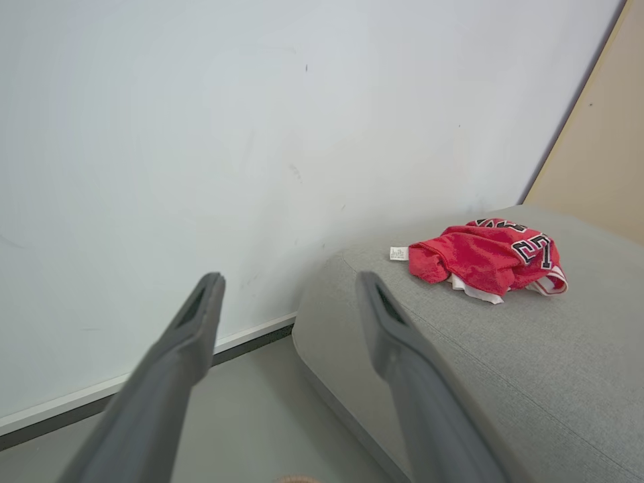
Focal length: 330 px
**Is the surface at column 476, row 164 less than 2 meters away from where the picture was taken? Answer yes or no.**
yes

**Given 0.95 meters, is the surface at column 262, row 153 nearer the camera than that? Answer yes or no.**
yes

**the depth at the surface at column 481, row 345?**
0.452 meters

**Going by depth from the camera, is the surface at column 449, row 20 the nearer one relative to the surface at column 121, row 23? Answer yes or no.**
no

